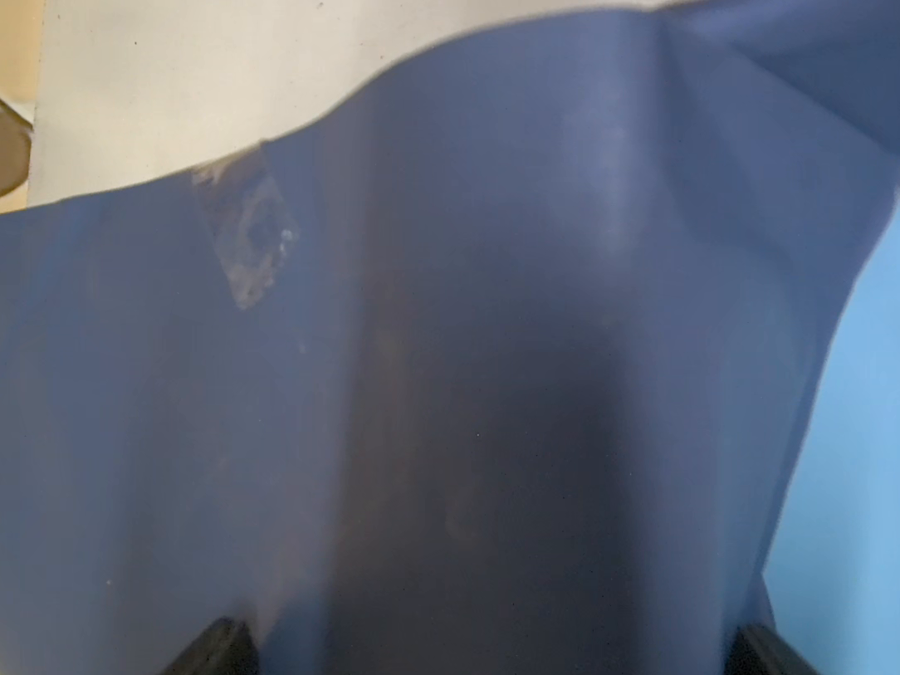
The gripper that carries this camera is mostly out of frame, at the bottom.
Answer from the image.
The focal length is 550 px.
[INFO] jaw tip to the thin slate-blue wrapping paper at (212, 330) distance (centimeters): 8
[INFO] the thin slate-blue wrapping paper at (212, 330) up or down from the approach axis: up
